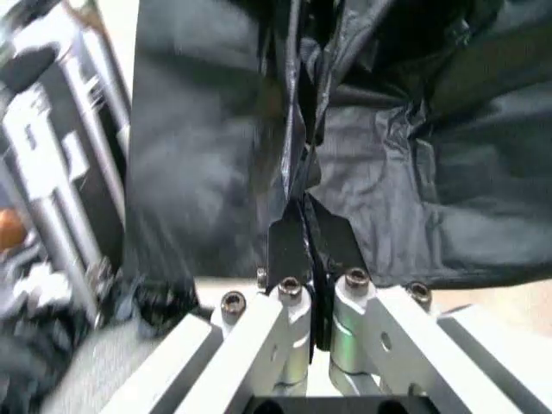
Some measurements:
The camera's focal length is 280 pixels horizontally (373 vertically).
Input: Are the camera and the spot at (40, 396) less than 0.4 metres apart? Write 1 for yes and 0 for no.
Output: 0
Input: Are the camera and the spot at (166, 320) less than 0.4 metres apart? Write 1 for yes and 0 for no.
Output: 0
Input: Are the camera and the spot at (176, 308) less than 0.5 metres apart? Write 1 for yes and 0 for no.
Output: 0
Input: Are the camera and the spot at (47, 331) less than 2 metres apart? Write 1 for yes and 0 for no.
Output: 1
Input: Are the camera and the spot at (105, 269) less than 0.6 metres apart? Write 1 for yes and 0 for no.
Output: 0
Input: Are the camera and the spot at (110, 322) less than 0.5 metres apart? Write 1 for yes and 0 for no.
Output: 0
